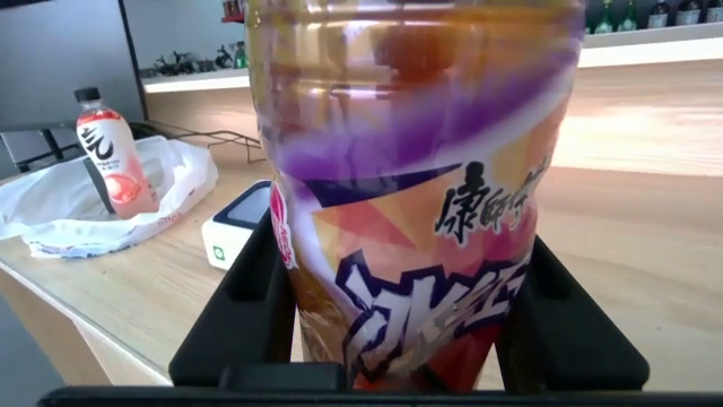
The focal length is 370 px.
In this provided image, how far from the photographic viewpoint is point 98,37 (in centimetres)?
85.3

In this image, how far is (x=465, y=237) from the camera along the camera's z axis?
67 mm

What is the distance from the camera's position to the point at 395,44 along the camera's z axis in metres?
0.051

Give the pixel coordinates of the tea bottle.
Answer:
[412,215]

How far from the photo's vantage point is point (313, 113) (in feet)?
0.192

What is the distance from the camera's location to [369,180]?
6.1cm

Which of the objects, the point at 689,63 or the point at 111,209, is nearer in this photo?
the point at 689,63

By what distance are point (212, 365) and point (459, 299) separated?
0.047 metres

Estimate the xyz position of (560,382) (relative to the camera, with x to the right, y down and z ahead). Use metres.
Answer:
(0.035, 0.031, 0.064)

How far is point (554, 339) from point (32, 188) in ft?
2.628

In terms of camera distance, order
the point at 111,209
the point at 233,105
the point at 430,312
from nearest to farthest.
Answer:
the point at 430,312, the point at 111,209, the point at 233,105

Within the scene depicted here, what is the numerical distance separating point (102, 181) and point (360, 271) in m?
0.701

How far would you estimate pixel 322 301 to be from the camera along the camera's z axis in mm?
79

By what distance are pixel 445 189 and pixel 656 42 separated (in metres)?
0.432

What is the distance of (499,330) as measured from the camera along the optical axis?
88 millimetres

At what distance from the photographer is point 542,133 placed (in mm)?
64

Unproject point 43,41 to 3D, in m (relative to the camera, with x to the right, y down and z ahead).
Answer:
(-0.776, -0.394, 0.903)

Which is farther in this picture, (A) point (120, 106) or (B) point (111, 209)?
(A) point (120, 106)
